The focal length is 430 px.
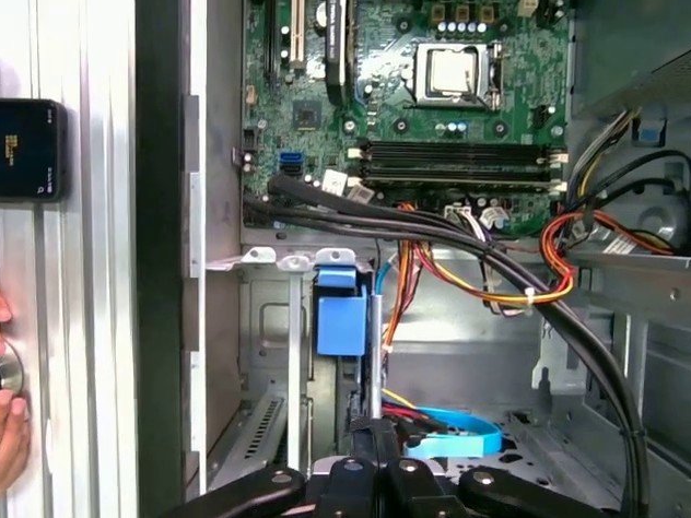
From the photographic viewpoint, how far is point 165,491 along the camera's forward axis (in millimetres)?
180

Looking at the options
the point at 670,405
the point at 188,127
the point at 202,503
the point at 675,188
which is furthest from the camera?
the point at 675,188

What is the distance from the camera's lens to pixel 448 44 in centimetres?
31.9

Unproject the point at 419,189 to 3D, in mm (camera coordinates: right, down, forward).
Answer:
(54, -51, 317)

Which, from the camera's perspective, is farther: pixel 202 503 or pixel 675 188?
pixel 675 188

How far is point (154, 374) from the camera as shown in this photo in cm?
17.8

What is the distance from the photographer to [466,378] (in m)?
0.35

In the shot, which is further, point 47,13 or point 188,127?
point 47,13

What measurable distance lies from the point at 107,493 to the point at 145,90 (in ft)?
1.13

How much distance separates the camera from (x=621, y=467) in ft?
0.82

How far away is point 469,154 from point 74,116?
312 millimetres

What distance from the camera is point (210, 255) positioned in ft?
0.87

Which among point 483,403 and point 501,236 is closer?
point 501,236

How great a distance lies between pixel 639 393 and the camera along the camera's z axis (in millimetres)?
233

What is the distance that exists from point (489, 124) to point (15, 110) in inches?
14.33

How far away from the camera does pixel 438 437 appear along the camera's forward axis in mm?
173

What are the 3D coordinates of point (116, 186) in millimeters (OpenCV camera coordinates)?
(-186, -59, 350)

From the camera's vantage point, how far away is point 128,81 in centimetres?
34.6

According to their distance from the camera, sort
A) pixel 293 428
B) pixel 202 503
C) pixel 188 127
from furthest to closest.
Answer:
1. pixel 293 428
2. pixel 188 127
3. pixel 202 503

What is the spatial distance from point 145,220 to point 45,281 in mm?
247

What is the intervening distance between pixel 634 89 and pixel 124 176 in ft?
1.22

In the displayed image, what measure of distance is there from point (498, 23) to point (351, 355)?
0.908 ft

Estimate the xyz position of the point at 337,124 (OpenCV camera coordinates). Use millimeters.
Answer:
(-6, -102, 327)
